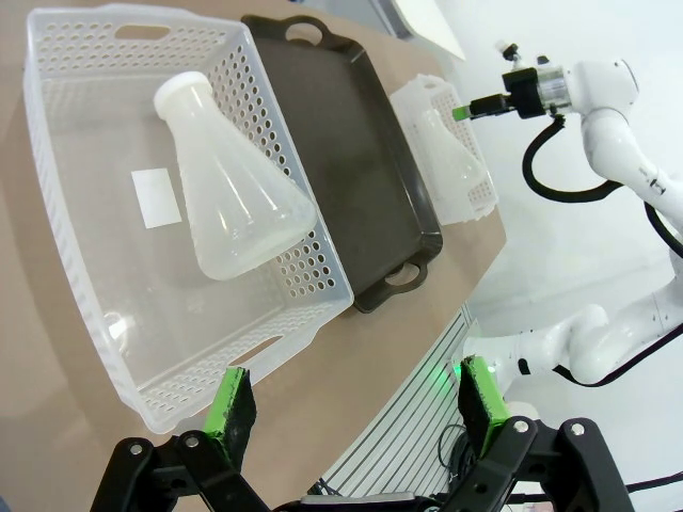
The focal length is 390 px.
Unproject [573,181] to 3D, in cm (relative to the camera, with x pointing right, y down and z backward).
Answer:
(94.8, -32.5, -135.5)

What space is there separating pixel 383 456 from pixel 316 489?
0.18 metres

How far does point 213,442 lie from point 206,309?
0.788 ft

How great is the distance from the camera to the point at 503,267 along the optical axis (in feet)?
5.44

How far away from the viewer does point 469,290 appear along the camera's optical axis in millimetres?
757

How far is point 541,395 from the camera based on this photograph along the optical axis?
165.0cm

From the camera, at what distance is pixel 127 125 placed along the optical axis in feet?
0.94

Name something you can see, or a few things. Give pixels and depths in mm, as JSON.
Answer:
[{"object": "dark brown tray", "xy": [356, 144], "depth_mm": 551}]

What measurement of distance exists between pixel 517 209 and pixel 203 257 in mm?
1540

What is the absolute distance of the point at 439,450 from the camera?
80.9 centimetres

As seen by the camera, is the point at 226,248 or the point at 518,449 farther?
the point at 226,248

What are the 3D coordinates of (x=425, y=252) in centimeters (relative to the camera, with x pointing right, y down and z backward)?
(13.5, -1.5, -60.9)

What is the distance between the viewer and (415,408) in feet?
2.52

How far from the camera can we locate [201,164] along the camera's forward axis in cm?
27.5

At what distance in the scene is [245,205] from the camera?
0.899ft

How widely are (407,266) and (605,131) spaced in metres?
0.38

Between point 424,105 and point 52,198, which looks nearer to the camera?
point 52,198
